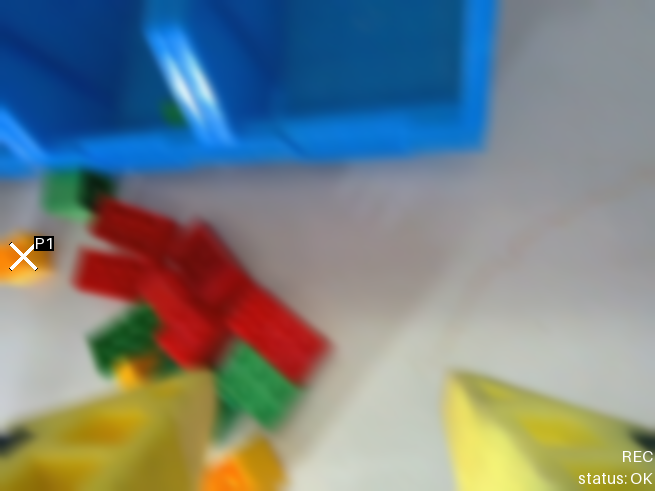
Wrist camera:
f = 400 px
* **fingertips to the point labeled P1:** 339 mm
